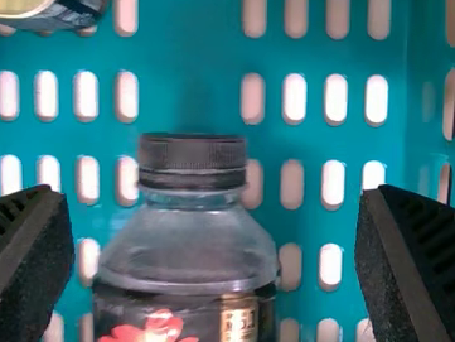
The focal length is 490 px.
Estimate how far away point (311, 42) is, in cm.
21.4
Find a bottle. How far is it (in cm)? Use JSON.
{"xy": [185, 282], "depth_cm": 15.6}
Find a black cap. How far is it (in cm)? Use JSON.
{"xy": [177, 162], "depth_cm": 16.4}
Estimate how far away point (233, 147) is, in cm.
17.1
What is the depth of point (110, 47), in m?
0.217
